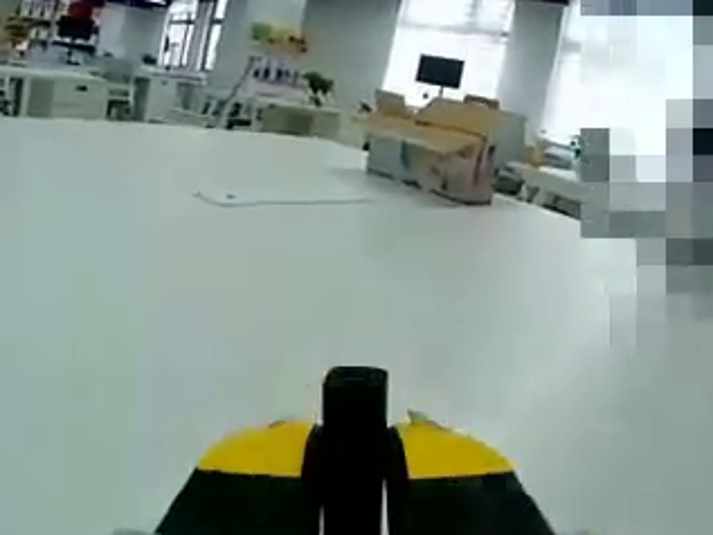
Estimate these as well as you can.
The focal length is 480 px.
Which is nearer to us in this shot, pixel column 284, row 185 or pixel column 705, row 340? pixel column 705, row 340
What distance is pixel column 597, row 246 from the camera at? about 72.6 centimeters
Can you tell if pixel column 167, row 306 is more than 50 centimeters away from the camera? no
